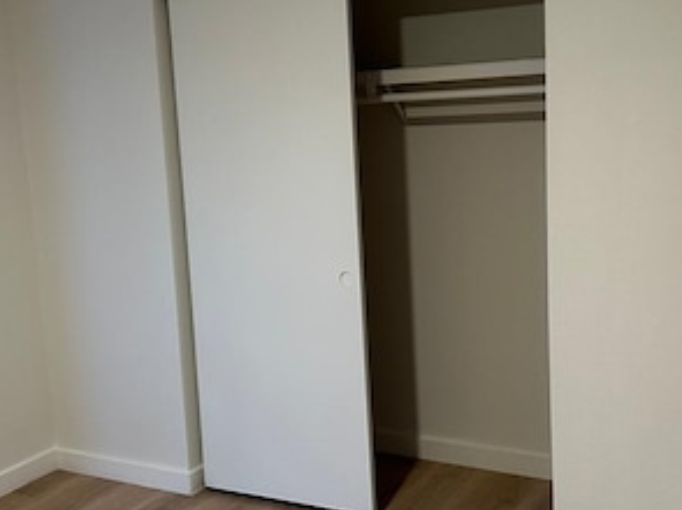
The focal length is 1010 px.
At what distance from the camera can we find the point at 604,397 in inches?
127

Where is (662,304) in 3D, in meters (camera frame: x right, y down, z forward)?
(0.94, 0.15, 3.09)

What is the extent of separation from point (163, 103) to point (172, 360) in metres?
1.03

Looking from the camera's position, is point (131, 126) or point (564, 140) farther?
point (131, 126)

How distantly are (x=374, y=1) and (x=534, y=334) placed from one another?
1.49 m

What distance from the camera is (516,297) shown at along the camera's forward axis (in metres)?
4.09

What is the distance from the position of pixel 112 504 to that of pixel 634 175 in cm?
237

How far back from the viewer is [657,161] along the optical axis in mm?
3031

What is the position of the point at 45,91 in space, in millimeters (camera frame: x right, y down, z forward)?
(-1226, -679, 4105)

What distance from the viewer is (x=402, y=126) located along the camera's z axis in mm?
4186

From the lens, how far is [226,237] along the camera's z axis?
389 centimetres

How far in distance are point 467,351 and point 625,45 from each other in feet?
5.27

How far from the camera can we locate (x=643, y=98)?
3.02 m

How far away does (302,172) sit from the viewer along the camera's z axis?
12.1 ft

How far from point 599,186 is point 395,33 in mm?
1348

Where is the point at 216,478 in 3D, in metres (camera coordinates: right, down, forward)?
(-0.51, 0.91, 4.10)

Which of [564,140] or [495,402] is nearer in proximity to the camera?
[564,140]

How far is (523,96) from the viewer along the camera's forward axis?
12.8 ft

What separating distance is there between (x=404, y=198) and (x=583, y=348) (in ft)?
4.06

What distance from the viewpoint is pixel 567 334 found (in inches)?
128

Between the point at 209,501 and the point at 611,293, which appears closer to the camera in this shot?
the point at 611,293
